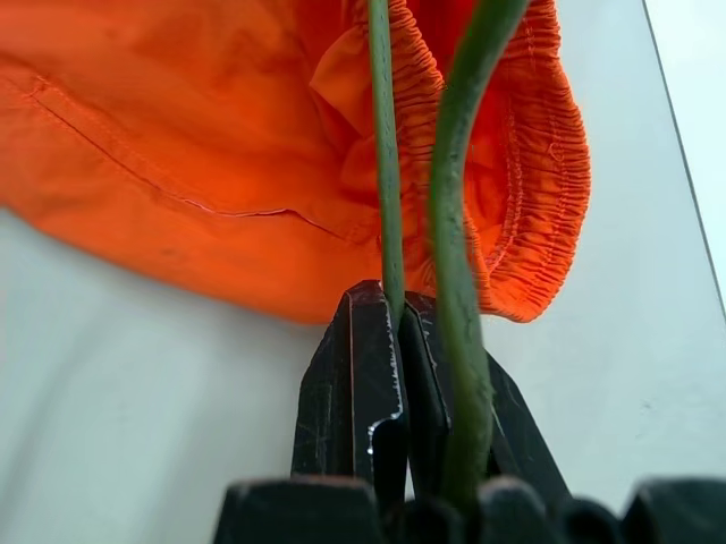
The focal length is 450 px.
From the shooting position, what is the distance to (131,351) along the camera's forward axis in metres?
0.162

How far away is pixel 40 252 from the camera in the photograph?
0.158m

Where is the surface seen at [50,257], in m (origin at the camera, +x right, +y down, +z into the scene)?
(-0.110, -0.003, 0.158)

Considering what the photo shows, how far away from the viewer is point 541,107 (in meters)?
0.124

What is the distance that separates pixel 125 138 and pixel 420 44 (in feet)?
0.371

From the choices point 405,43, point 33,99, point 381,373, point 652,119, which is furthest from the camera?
point 652,119

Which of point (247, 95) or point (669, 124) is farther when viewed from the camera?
point (669, 124)

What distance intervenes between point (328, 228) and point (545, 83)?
0.077m

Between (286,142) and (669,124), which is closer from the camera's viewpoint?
(286,142)

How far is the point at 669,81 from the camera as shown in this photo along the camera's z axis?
27.0cm

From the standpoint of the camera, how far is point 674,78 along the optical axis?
0.891ft

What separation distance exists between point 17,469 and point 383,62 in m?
0.179

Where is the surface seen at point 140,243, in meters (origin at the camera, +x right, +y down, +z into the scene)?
(-0.076, -0.008, 0.155)

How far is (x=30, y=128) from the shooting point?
0.496 feet

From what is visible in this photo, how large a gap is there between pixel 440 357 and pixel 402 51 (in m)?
0.076

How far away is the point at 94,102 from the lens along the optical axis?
16.0cm

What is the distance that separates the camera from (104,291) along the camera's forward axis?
0.530ft

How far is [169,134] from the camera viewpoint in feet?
0.545

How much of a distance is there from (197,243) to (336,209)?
50 mm

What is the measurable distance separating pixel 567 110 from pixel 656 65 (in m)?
0.205

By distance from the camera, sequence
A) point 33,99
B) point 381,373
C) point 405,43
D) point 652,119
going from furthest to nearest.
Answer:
point 652,119 → point 33,99 → point 405,43 → point 381,373

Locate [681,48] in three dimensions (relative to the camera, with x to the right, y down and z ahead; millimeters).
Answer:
(198, -134, 276)

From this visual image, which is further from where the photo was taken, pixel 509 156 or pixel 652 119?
pixel 652 119
